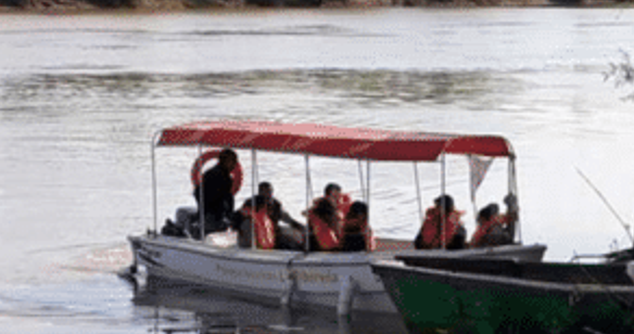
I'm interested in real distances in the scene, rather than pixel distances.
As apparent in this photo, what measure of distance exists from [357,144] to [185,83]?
34223mm

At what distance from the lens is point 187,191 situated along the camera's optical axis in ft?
116

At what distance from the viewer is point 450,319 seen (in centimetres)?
1429

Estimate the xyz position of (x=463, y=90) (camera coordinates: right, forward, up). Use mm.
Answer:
(3658, 54019, 1931)

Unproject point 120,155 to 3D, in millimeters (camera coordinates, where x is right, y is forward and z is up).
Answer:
(-3624, 40496, 218)

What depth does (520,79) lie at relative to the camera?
5867 centimetres

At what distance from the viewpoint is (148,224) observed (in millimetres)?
31971

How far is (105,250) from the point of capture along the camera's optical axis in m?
29.1

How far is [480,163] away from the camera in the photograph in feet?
79.8

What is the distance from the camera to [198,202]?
25.2m

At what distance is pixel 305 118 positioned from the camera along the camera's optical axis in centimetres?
4446

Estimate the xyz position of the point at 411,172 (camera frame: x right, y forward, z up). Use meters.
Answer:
(1.67, 38.28, -0.10)

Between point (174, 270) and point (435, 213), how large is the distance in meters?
3.75

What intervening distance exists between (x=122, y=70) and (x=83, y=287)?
124ft

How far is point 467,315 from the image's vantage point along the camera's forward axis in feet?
46.2

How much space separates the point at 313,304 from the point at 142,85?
34.7 metres
